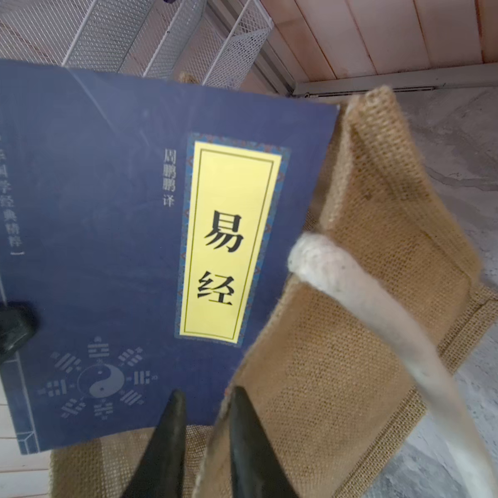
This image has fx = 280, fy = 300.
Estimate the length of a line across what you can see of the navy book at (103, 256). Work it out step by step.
Actual size ~ 14.7 cm
Opposite edges: (80, 441), (126, 75)
Size in the image = sqrt((126 - 80)**2 + (441 - 75)**2) = 369 px
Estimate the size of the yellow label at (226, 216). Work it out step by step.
Actual size ~ 7.6 cm
Opposite edges: (206, 337), (238, 148)
Size in the image = sqrt((238 - 206)**2 + (337 - 148)**2) = 192 px
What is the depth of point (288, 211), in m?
0.095
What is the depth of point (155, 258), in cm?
10.8
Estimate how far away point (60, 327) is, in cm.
11.1
